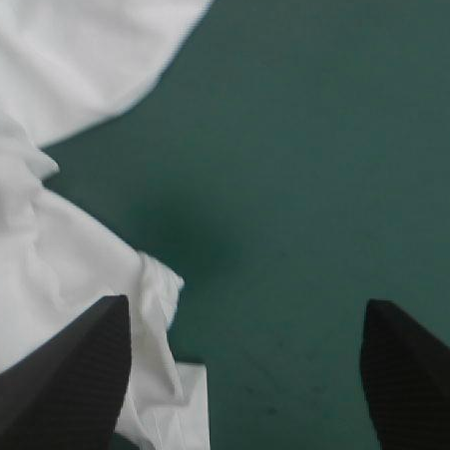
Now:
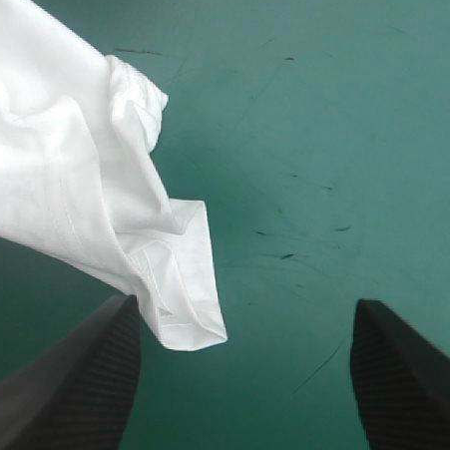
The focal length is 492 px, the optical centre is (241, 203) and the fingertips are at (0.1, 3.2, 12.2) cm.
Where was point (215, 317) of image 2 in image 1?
out of view
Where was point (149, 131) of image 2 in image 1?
[168, 315]
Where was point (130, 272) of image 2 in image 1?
[143, 435]
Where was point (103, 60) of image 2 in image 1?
[137, 259]
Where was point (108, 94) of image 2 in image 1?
[139, 289]
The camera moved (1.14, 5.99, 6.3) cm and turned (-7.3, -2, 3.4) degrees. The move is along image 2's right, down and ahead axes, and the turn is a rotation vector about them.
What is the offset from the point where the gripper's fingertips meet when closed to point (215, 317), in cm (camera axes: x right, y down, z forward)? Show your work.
In image 1: out of view, so can't triangulate
Depth by eye: about 25.3 cm
Right of the camera = (x - centre x) * depth / focal length = (215 - 241) * 25.3 / 492 = -1.3 cm
Down from the camera = (y - centre y) * depth / focal length = (317 - 203) * 25.3 / 492 = 5.9 cm
Offset = (right, down, depth) - fingertips = (-1.3, 5.9, 25.3) - (0.1, 3.2, 12.2) = (-1.4, 2.7, 13.1) cm
Between the fingers? no
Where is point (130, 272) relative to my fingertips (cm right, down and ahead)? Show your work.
In image 1: (143, 435)
Lens distortion: small
With the camera's turn undone = (143, 435) rotated by (7.3, 2, -3.4) degrees = (176, 366)
Shift in y = 366 - 272 = 94 px
Pixels from centre = 366 - 203 = 163 px
Depth = (focal length * move down - pixels from centre * move ahead) / shift = (492 * 5.99 - 163 * 6.3) / 94 = (2947.08 - 1026.9) / 94 = 1920.18 / 94 = 20.4 cm
Right of the camera = (x - centre x) * depth / focal length = (130 - 241) * 20.4 / 492 = -4.6 cm
Down from the camera = (y - centre y) * depth / focal length = (272 - 203) * 20.4 / 492 = 2.9 cm
Offset = (right, down, depth) - fingertips = (-4.6, 2.9, 20.4) - (0.1, 3.2, 12.2) = (-4.7, -0.3, 8.2) cm
Between the fingers? no
